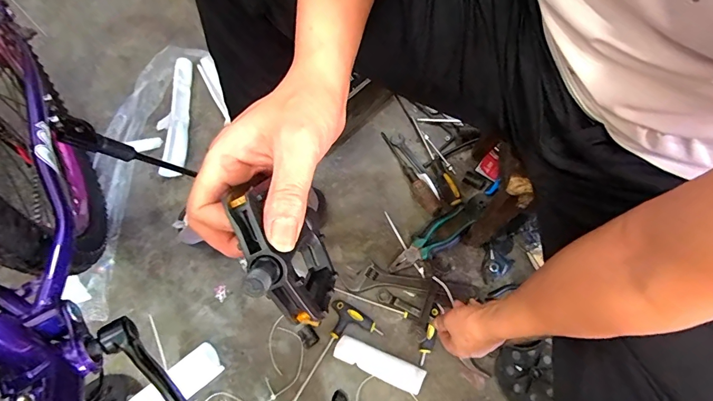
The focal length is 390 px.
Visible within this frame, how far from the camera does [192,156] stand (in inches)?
32.73

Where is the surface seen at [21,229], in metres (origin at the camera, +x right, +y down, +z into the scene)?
(-0.335, 0.029, 0.385)

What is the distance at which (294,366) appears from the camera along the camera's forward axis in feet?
2.139

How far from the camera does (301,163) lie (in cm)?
22.3

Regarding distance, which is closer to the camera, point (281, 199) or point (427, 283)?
point (281, 199)

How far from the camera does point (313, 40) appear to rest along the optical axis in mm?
272

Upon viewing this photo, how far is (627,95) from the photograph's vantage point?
297mm

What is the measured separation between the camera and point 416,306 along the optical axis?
0.695 meters

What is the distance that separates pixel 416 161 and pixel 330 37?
55.0cm

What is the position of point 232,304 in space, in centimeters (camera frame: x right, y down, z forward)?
(-22.4, 18.9, 69.7)

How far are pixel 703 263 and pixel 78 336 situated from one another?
0.508 m

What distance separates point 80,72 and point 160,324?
641 mm

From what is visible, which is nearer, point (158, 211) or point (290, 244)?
point (290, 244)

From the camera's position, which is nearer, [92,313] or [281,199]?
[281,199]

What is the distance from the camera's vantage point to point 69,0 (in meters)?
1.003

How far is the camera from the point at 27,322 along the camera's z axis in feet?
1.216

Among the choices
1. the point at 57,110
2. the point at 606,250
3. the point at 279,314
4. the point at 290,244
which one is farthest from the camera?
the point at 279,314

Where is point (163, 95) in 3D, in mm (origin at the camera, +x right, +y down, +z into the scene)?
(-447, -242, 892)

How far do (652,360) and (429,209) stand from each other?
425 mm

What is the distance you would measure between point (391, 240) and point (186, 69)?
0.604 m

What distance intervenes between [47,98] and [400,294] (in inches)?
24.19

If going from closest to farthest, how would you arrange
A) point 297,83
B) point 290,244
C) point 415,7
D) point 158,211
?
point 290,244 < point 297,83 < point 415,7 < point 158,211

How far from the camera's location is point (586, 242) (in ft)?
1.112
